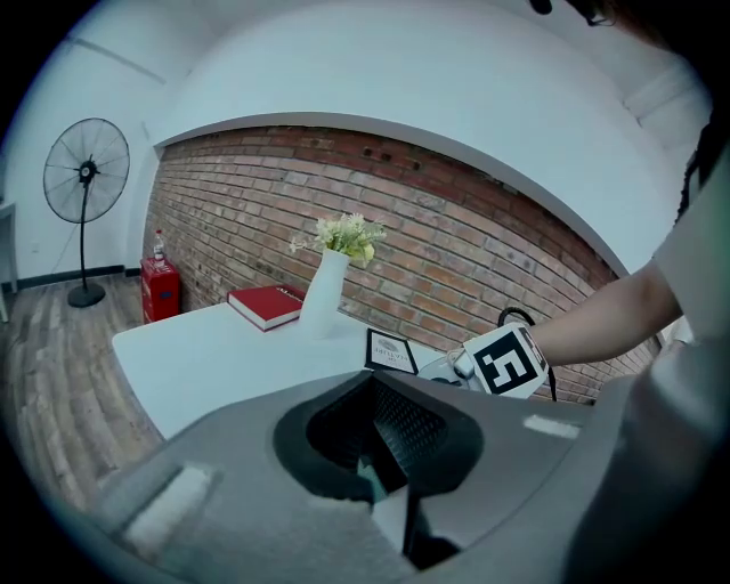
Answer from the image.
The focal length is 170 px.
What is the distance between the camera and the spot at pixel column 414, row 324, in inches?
24.6 inches
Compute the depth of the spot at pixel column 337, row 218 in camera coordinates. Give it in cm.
62.3 centimetres
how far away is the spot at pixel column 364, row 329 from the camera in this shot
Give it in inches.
23.4 inches
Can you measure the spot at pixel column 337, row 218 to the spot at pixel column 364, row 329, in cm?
42.2 centimetres
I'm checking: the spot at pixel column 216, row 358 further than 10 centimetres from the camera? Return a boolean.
true
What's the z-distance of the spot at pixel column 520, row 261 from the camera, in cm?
52.0 centimetres
